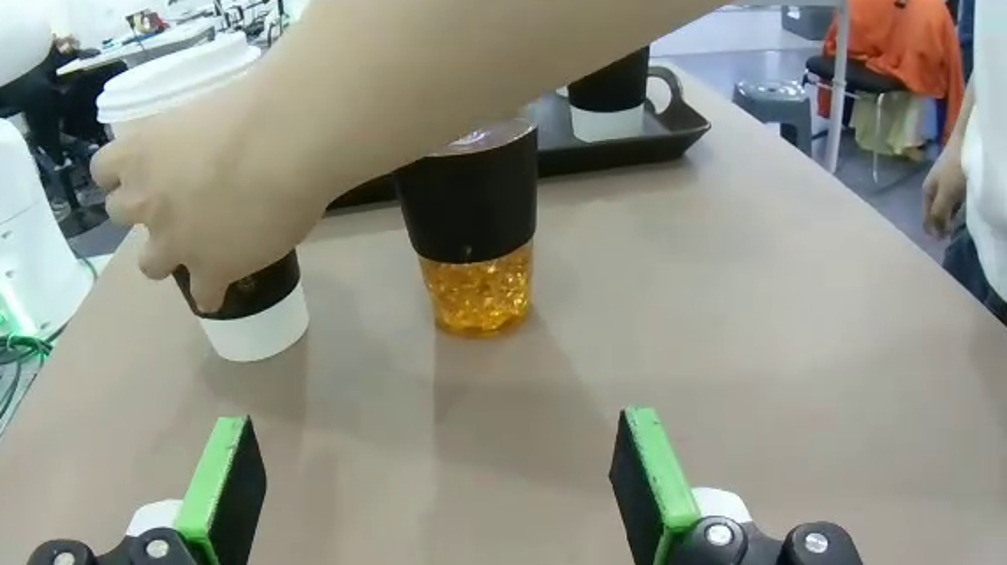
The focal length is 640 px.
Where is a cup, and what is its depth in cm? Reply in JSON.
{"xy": [469, 196], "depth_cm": 28.7}
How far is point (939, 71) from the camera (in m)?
1.971
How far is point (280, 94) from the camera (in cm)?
20.1
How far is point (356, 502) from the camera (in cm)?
25.4
